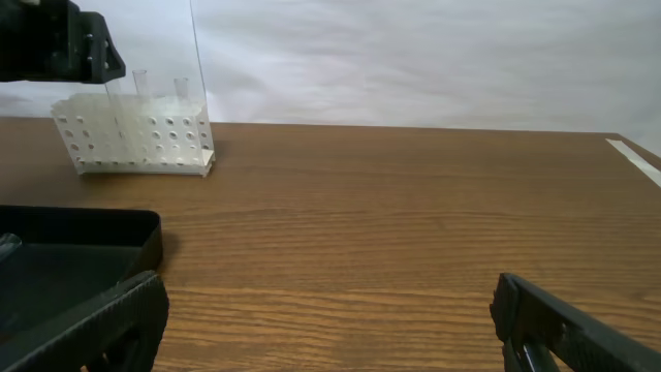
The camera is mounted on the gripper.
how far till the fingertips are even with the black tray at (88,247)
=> 16.5 centimetres
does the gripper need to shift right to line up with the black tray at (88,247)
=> No
